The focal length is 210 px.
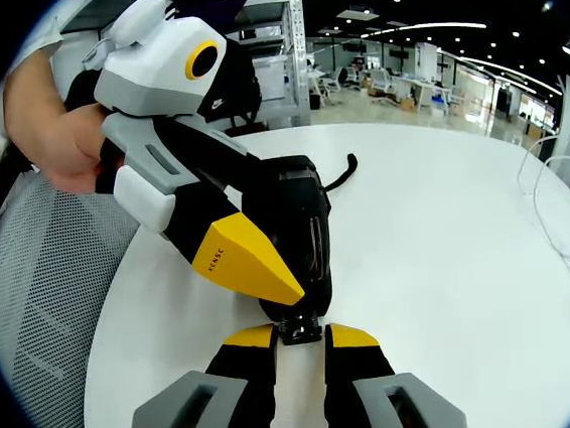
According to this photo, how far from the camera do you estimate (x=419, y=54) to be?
11.062 feet

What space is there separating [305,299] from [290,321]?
0.71 inches

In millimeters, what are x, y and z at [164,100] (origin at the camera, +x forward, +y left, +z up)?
(92, 67, 62)

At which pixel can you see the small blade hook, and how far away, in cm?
(299, 328), 11.6 cm

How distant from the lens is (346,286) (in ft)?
0.50

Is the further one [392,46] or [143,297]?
[392,46]

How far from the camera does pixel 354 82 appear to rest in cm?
439.1

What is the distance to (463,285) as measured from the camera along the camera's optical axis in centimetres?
12.5

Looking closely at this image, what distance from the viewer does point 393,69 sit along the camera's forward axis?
4056mm

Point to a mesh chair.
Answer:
(36, 296)

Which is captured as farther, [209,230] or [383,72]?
[383,72]

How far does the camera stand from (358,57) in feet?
13.81

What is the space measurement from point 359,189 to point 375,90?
196.05 inches

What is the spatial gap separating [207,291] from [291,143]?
1.046ft

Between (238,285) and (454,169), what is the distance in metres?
0.36

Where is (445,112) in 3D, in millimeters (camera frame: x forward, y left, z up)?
(3124, -3275, 2173)

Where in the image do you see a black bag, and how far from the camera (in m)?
[300, 229], 0.109 m

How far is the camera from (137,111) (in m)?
0.08

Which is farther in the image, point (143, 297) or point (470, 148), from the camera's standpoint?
point (470, 148)

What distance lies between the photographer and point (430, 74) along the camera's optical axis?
3473 millimetres
